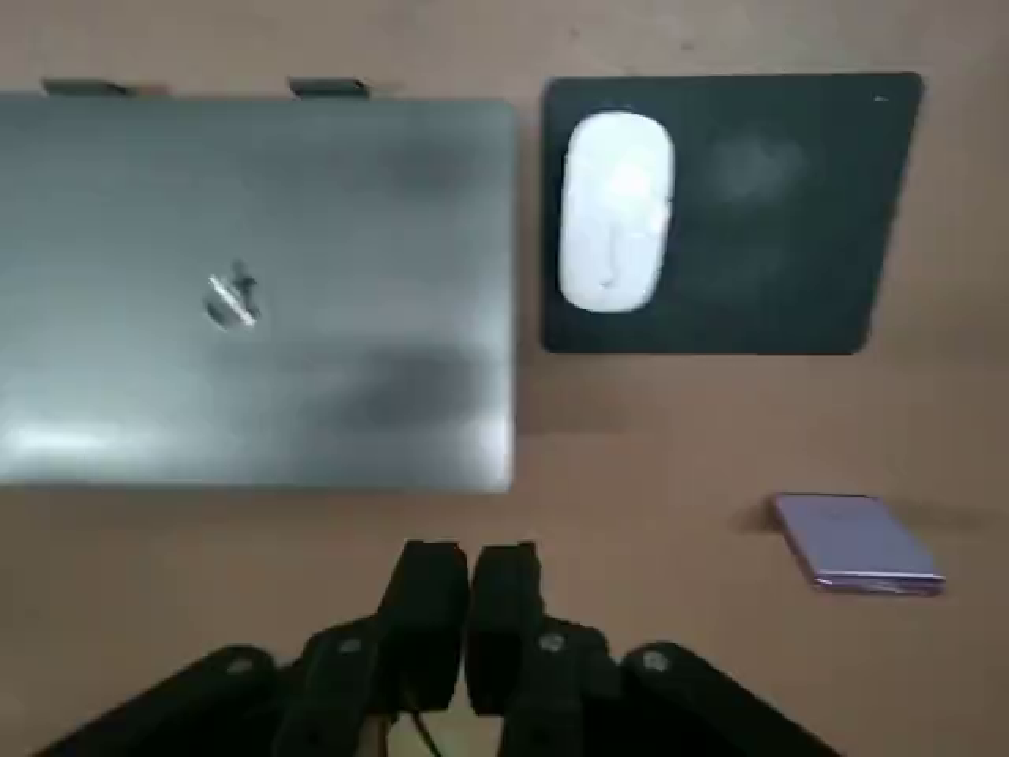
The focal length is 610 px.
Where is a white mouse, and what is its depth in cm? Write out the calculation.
Location: (618, 229)
Endpoints: (607, 313), (623, 110)
Span in pixels = √((623 − 607)² + (313 − 110)²) = 204 px
True span ≈ 11.1 cm
Depth = focal length × true span / span in pixels = 610 × 11.1 / 204 = 33.2 cm
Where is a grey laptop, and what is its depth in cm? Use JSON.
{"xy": [259, 292], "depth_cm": 32.6}
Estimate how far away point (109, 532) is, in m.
0.467
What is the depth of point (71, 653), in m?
0.523
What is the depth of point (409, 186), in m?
0.319
